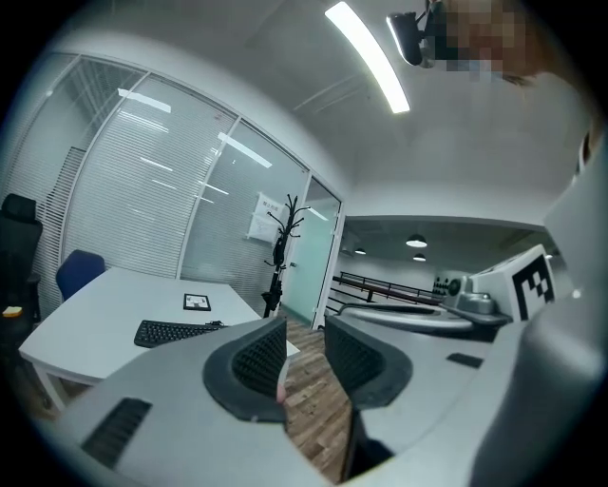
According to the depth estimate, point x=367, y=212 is 7.3 ft from the camera.
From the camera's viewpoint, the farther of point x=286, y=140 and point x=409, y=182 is point x=409, y=182.
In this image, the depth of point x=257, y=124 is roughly 4.0 ft.
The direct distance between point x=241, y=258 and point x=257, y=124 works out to 4.7 ft.
